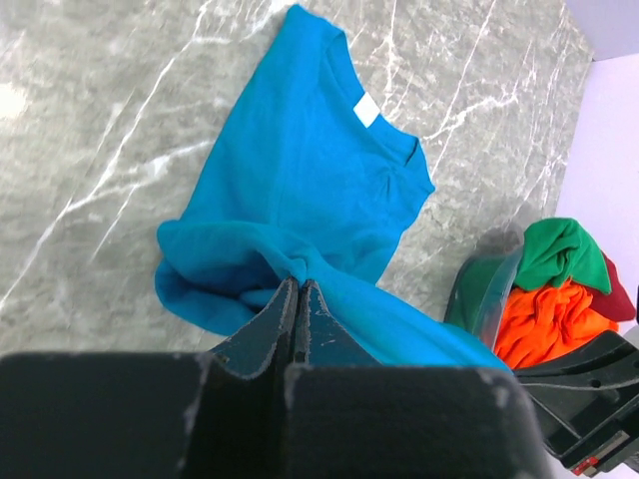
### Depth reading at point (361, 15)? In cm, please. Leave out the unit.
37.0

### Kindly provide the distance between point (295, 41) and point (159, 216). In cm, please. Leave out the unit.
17.5

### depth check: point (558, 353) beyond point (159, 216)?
Yes

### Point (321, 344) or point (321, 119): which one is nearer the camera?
point (321, 344)

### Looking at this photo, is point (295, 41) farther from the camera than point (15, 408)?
Yes

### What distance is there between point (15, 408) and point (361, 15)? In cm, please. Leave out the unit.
41.4

